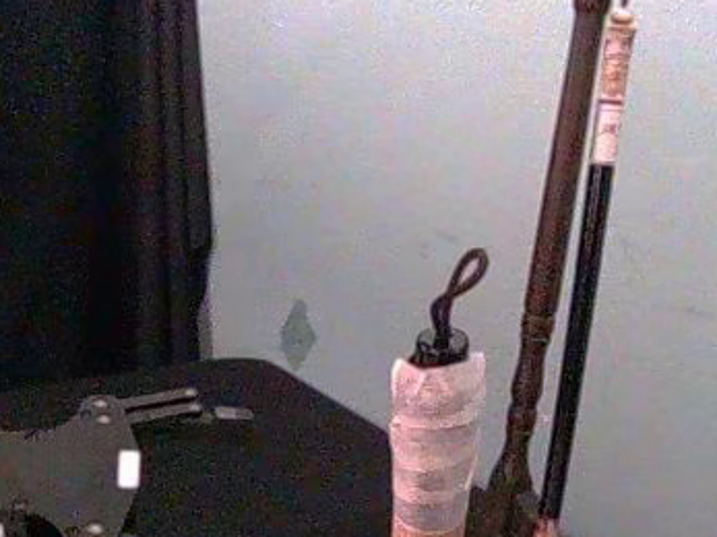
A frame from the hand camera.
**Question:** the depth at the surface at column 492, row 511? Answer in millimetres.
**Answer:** 335mm

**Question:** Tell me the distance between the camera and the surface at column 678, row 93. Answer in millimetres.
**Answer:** 454mm

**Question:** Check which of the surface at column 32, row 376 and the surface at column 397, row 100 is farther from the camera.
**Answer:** the surface at column 32, row 376

